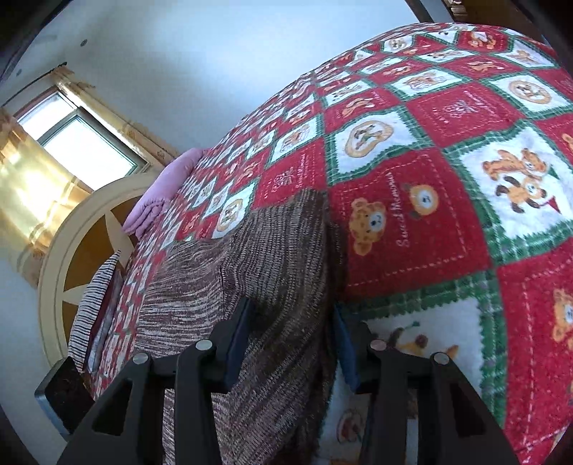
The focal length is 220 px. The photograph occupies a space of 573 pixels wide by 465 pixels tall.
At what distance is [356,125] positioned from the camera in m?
0.19

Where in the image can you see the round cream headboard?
(64, 250)

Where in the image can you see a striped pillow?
(93,311)

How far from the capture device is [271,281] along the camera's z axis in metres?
0.12

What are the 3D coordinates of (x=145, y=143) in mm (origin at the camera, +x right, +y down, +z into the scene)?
(-1131, -813, 1328)

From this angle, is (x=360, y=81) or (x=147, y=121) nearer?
(x=360, y=81)

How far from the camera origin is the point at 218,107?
1.60m

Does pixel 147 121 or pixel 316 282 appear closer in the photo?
pixel 316 282

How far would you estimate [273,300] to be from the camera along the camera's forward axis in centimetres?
10.9

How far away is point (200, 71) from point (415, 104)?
6.540 feet

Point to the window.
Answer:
(82, 150)

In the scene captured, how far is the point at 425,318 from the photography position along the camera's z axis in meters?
0.08

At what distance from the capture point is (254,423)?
0.250ft

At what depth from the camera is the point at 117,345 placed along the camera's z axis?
42.3 cm

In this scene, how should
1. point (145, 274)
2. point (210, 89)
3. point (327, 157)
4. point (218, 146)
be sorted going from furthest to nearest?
point (210, 89) → point (218, 146) → point (145, 274) → point (327, 157)

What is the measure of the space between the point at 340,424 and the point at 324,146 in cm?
22.8

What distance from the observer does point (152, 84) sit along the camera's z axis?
1326mm

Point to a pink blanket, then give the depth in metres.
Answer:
(161,190), 0.929 metres

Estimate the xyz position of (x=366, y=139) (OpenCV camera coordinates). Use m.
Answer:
(0.068, -0.094, 0.170)

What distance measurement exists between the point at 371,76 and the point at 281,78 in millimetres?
1592

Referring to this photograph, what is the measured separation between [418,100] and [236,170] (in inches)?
14.04
